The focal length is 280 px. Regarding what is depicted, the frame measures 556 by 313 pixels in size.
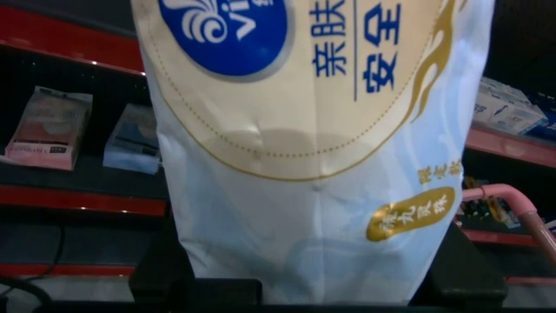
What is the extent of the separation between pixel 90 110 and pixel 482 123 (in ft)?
2.784

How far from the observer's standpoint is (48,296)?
859 mm

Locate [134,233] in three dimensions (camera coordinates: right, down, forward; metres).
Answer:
(-0.472, 0.252, 0.957)

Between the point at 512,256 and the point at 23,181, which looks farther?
the point at 512,256

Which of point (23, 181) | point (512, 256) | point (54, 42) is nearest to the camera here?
point (54, 42)

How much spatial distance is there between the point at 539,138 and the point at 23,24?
870 millimetres

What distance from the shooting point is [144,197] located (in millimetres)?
660

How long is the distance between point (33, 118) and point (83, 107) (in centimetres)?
9.7

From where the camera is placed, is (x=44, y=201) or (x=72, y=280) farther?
(x=72, y=280)

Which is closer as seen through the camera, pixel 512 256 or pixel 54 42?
pixel 54 42

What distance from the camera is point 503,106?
52.3 centimetres

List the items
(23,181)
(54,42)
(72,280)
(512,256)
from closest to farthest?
1. (54,42)
2. (23,181)
3. (72,280)
4. (512,256)

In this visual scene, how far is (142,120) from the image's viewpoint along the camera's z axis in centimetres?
70.9

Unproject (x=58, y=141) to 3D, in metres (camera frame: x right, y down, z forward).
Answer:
(-0.467, -0.034, 0.618)

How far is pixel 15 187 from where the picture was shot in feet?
1.939

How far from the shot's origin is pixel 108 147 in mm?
646

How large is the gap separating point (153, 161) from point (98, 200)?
14.2cm

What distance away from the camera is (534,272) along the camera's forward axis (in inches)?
56.44

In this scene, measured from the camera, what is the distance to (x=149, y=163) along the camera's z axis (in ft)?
2.187

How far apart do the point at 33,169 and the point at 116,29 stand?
460 millimetres

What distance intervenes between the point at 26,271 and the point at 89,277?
162mm

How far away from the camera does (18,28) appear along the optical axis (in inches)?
12.31

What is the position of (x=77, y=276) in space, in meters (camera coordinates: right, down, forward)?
(-0.627, 0.373, 0.911)
